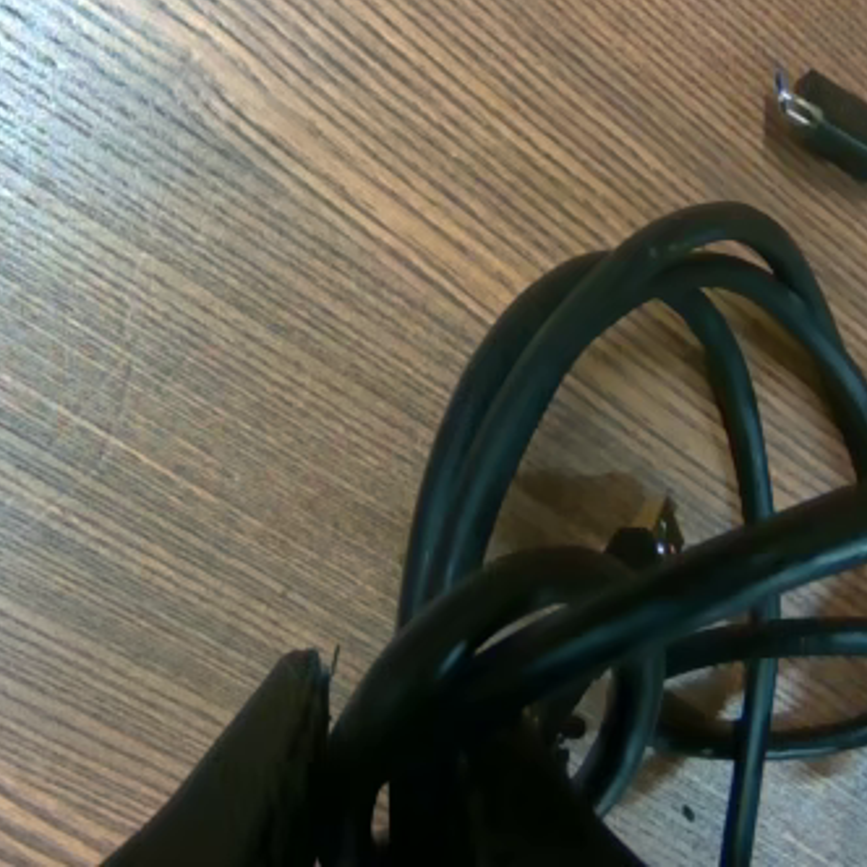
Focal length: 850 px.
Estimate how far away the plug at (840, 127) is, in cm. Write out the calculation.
Actual size: about 1.4 cm
Opposite edges: (822, 158), (858, 98)
Size in the image = sqrt((858 - 822)^2 + (158 - 98)^2) = 70 px
Distance = focal length * actual size / size in the image = 850 * 1.4 / 70 = 17.0 cm
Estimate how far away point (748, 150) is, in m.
0.166
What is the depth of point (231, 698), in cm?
16.2
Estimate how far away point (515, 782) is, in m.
0.065
